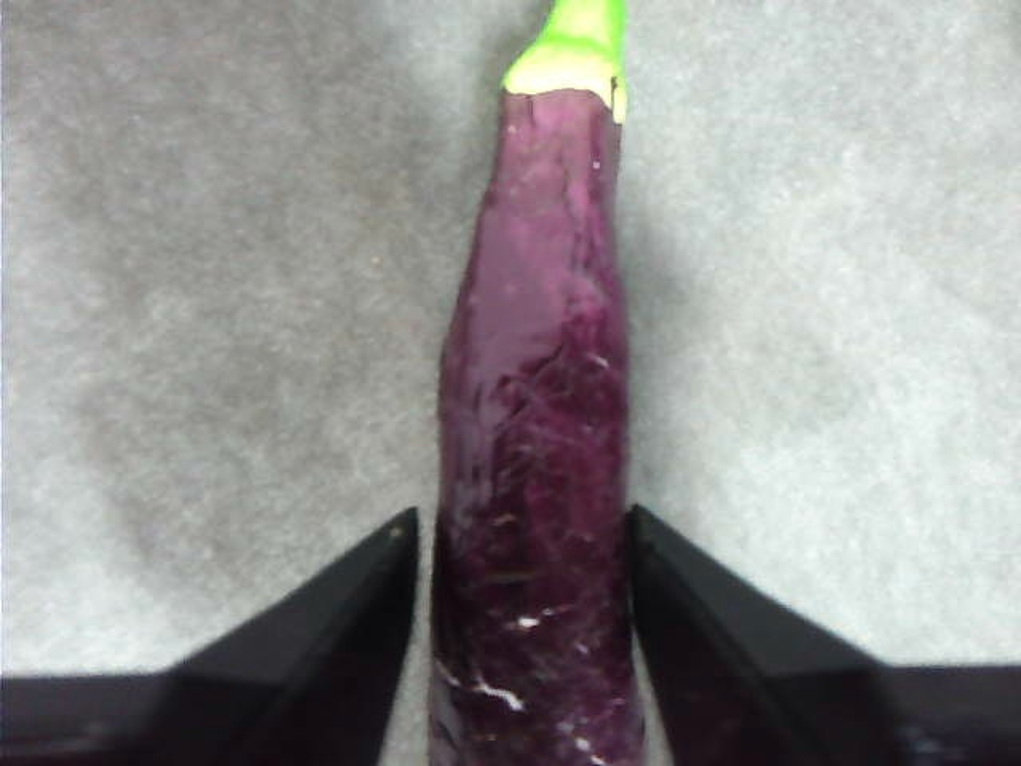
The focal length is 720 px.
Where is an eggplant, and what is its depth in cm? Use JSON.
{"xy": [533, 398], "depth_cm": 10.7}
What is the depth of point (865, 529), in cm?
16.0
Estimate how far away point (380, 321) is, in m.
0.154
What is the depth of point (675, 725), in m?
0.104
